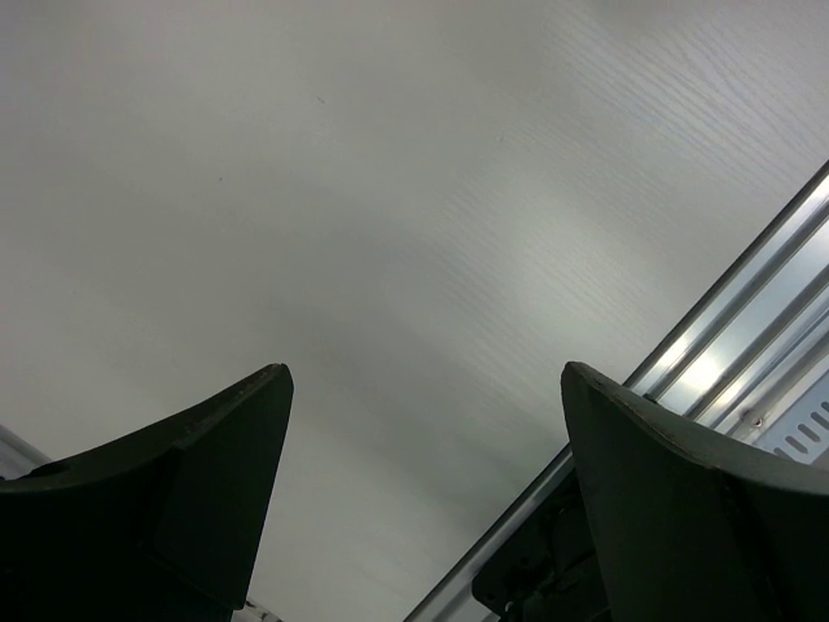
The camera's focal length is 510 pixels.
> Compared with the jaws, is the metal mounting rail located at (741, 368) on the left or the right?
right
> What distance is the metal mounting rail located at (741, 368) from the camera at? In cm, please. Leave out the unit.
33.5
